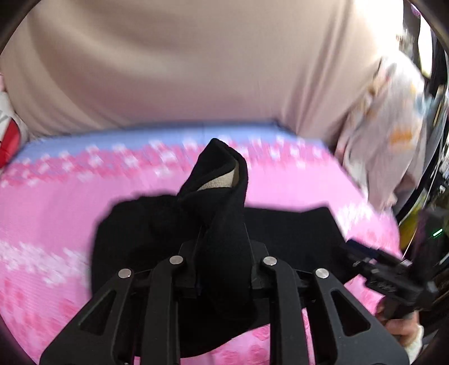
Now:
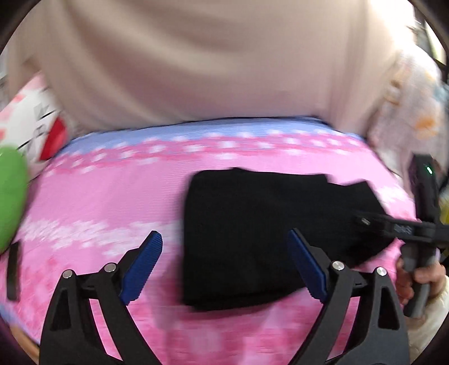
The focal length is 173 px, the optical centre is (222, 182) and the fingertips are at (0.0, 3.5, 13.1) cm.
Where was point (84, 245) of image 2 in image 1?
[27, 269]
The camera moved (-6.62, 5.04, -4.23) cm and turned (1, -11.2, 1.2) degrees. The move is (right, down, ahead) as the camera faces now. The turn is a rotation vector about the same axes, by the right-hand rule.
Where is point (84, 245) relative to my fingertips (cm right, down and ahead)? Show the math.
Match in image 1: (27, 269)
Lens distortion: too large to triangulate
Depth by eye ≈ 21.2 cm
Right of the camera ≈ -24.0 cm
Down from the camera ≈ 11.0 cm
From the fingertips = (right, down, depth) − fingertips = (-24.0, 11.0, 21.2) − (0.0, 3.5, 13.1) = (-24.0, 7.5, 8.1) cm
Between the fingers? no
